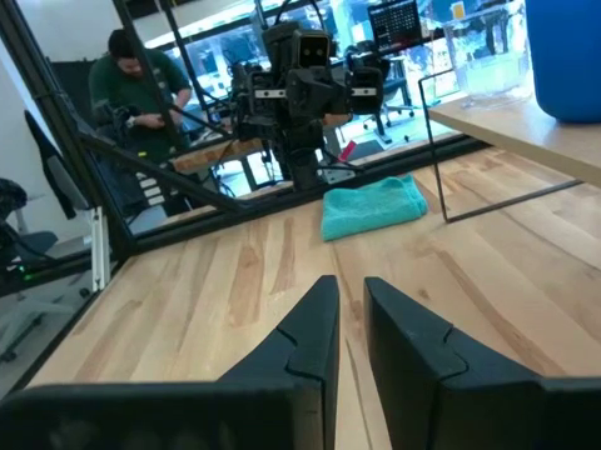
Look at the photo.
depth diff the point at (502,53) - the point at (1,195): -40.6 centimetres
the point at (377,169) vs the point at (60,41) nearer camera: the point at (377,169)
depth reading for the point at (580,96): 24.4 centimetres
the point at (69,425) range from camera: 3.6 centimetres
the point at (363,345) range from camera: 35.4 centimetres
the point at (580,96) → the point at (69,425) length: 30.2 centimetres
